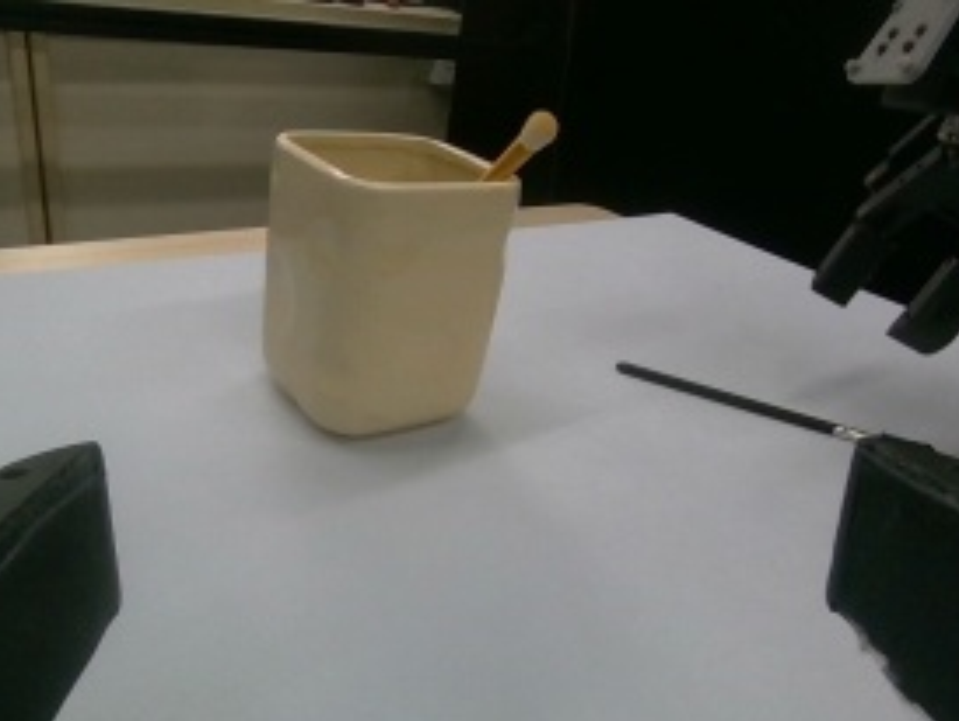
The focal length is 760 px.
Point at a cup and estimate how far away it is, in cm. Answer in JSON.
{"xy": [386, 225], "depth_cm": 26.8}
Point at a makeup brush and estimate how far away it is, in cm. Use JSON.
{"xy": [537, 134], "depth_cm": 28.6}
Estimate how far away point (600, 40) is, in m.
1.393
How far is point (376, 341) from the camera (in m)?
0.293
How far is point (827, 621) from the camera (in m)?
0.267
